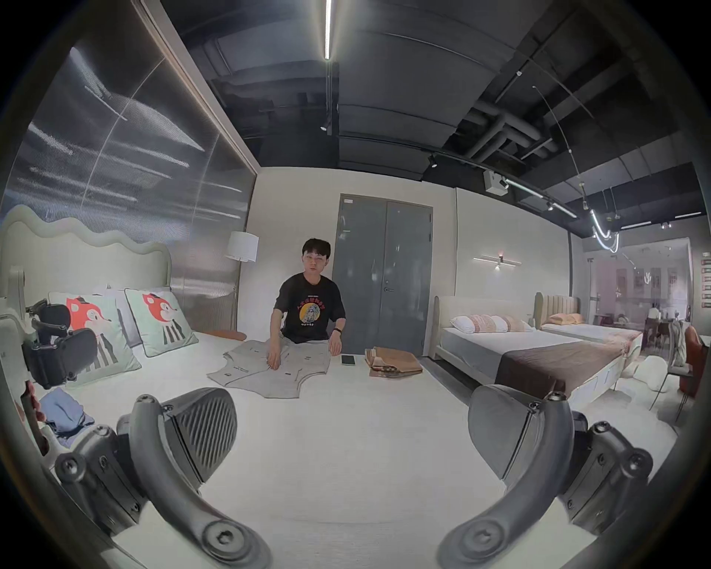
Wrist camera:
[INFO] distance camera to point x=224, y=209: 2.18 m
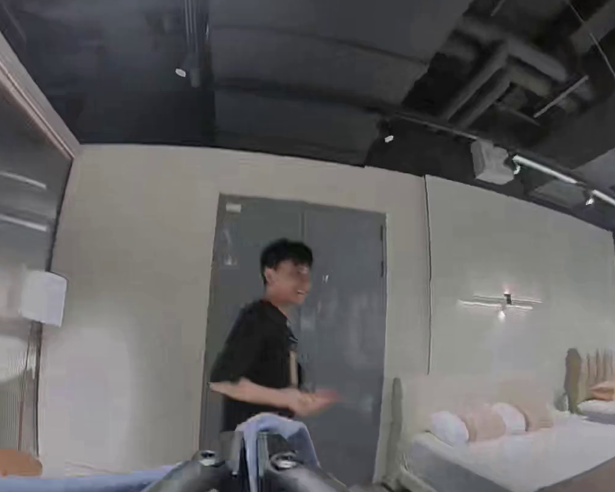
[INFO] distance camera to point x=514, y=367: 2.97 m
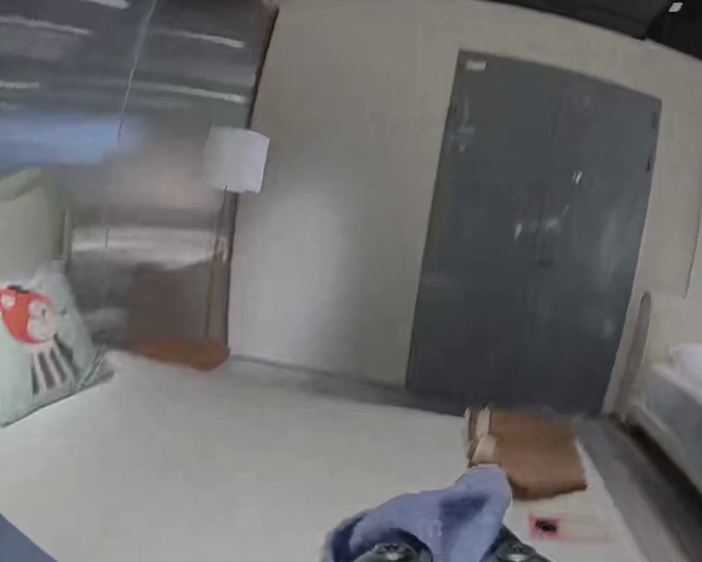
[INFO] distance camera to point x=111, y=375: 1.17 m
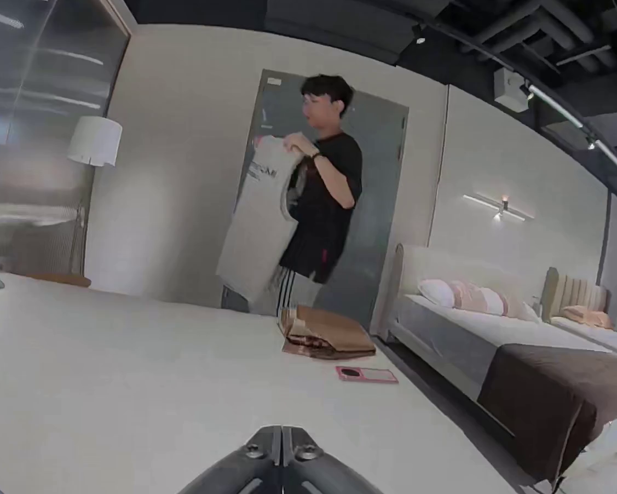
[INFO] distance camera to point x=56, y=100: 1.60 m
